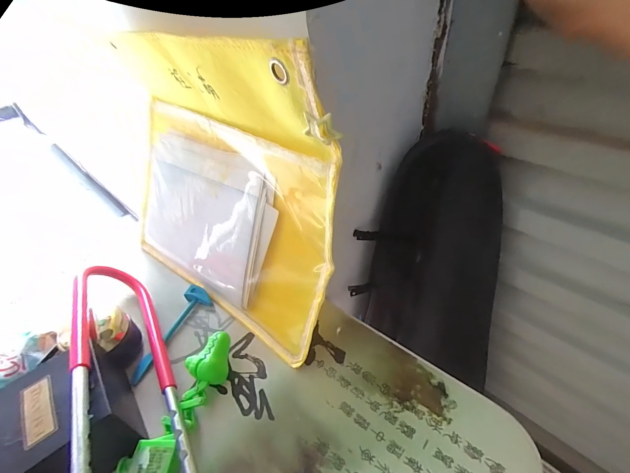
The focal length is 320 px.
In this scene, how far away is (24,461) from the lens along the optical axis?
0.714ft

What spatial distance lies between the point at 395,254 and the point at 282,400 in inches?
7.95

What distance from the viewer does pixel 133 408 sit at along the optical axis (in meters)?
0.291

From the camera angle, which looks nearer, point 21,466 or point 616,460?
point 21,466

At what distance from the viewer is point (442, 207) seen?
0.356 meters

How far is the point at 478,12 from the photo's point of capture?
0.934 feet

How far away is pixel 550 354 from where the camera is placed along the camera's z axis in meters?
0.455

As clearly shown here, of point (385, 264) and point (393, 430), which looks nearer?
point (393, 430)

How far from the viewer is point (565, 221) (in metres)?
0.355

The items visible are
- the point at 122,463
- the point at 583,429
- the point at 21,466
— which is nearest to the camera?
the point at 21,466

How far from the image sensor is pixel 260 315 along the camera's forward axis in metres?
0.354

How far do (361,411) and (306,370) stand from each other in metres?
0.064

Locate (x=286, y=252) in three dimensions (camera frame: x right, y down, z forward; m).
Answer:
(-0.030, 0.017, 0.329)

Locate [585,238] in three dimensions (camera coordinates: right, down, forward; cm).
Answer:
(29.9, 0.2, 35.0)

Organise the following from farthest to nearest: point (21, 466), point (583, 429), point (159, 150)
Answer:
point (583, 429) > point (159, 150) > point (21, 466)

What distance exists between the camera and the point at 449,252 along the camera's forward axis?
1.252 ft

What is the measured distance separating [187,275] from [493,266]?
391 millimetres

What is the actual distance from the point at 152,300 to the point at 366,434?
29.1 cm

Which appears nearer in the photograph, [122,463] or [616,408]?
[122,463]

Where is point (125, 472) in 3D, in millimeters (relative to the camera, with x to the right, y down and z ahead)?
(-151, 187, 252)

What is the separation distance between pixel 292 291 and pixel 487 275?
0.248 meters

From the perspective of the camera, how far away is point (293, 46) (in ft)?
0.564

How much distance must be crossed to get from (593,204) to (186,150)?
45.5 centimetres
